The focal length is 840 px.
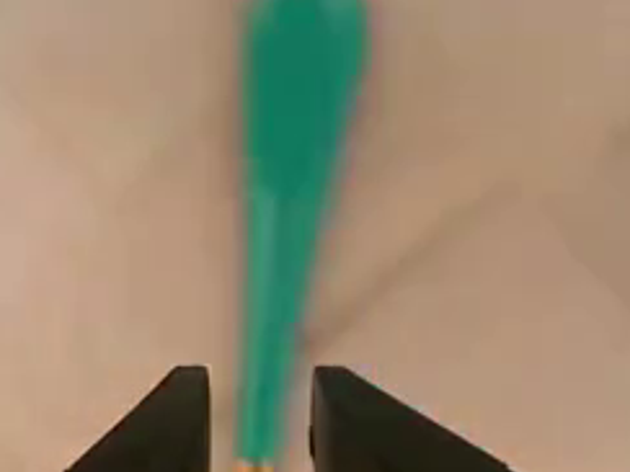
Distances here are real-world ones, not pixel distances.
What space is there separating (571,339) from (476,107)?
0.174 ft

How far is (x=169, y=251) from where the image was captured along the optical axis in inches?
6.32

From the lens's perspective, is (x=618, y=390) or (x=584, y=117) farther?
(x=618, y=390)

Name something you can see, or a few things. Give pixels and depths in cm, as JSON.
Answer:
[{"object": "fork", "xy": [285, 197], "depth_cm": 15.9}]

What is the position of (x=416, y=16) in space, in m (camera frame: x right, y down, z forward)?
(0.017, -0.038, 0.149)

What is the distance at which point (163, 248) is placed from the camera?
0.526ft

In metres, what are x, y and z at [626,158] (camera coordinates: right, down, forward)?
(0.056, -0.014, 0.163)

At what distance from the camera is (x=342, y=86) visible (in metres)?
0.152

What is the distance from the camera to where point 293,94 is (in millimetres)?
152

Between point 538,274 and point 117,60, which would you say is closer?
point 117,60

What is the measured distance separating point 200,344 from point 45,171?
47 mm

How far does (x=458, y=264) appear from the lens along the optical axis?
0.550 feet

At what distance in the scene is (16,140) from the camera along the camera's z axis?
0.491ft

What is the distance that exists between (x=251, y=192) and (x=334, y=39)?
0.031 m

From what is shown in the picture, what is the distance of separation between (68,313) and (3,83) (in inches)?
1.86

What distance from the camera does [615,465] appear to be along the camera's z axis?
0.189 m

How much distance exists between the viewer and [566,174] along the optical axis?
0.163 meters
